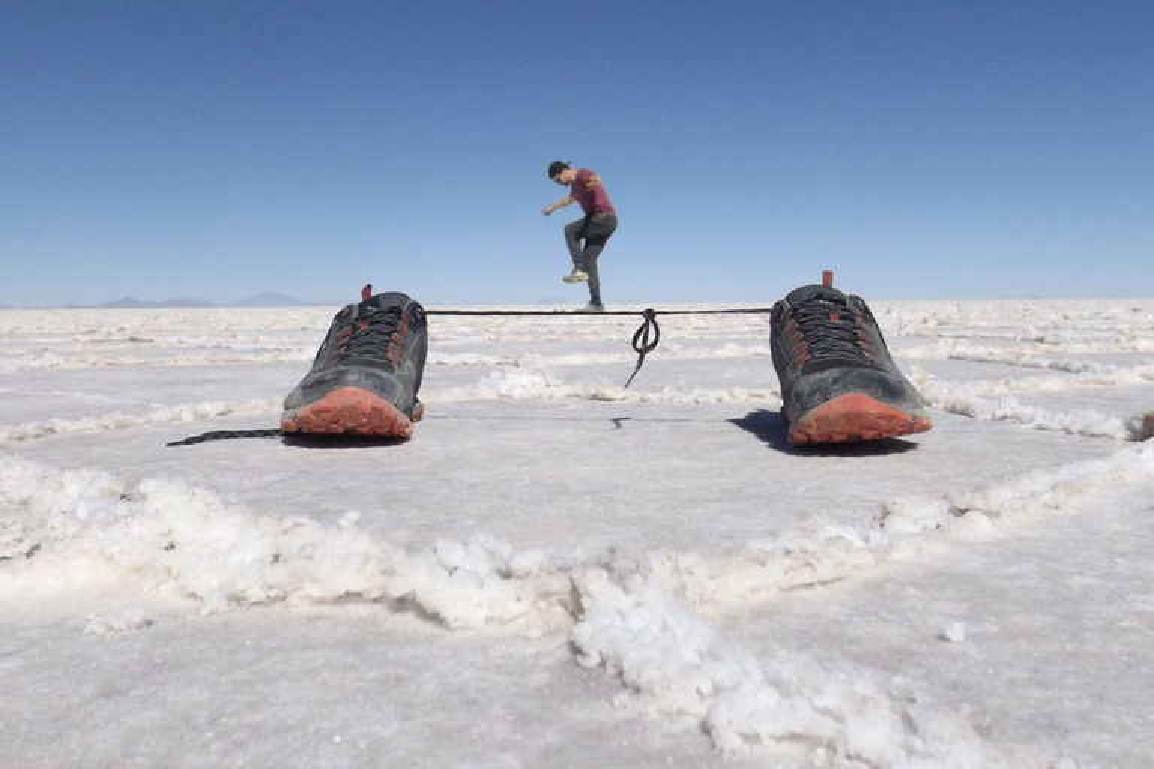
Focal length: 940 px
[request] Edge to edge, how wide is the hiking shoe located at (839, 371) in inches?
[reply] 3.7
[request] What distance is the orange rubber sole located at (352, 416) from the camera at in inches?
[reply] 27.2
